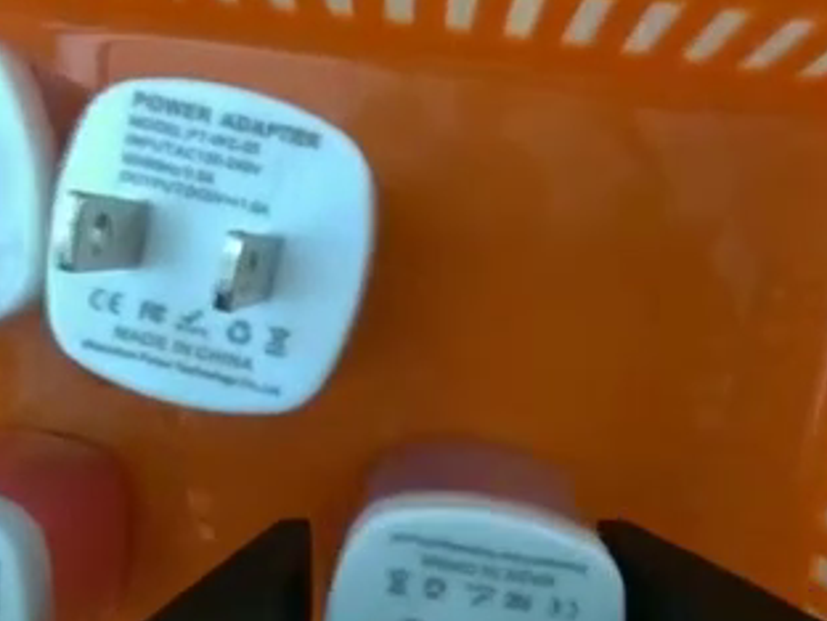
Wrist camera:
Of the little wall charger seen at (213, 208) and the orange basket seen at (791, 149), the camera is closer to the little wall charger.
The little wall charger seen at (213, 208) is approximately 3 cm in width.
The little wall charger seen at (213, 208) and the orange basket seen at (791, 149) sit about 7 cm from each other.
